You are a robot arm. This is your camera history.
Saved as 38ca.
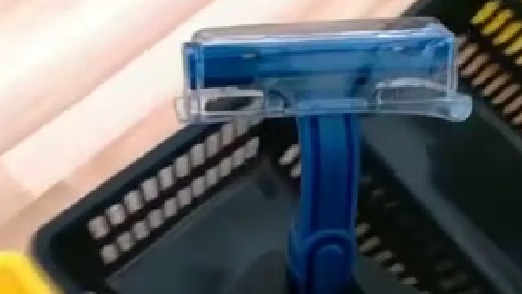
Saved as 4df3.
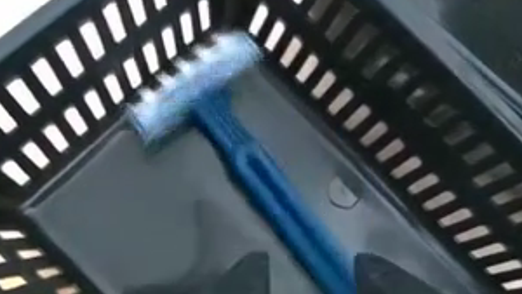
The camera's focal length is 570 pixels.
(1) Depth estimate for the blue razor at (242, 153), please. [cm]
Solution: 16.5 centimeters.
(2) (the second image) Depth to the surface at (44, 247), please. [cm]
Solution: 15.2 centimeters.
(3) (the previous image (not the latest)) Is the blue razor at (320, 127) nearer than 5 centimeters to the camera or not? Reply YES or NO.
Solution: NO.
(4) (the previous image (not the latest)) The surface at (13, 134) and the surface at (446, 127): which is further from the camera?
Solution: The surface at (446, 127).
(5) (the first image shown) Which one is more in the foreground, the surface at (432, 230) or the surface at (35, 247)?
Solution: The surface at (35, 247).
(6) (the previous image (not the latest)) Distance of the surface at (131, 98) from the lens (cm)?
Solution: 24.5 centimeters.
